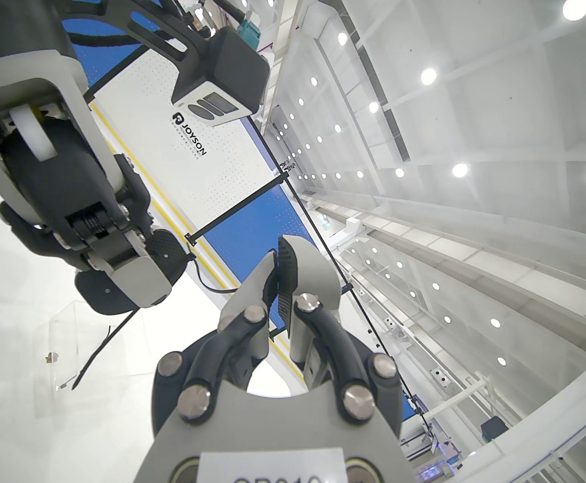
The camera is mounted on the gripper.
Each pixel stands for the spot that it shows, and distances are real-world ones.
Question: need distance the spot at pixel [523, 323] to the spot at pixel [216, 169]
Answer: around 4.86m

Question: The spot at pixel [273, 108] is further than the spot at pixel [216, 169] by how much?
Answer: around 4.90m

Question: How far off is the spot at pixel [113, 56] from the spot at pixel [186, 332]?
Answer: around 2.05m

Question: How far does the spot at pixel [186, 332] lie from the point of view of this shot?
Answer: around 0.44m

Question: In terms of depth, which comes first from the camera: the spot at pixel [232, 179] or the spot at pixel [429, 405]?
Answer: the spot at pixel [232, 179]

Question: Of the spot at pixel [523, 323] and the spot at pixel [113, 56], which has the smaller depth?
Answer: the spot at pixel [113, 56]

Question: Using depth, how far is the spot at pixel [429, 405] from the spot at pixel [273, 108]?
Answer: around 8.14m

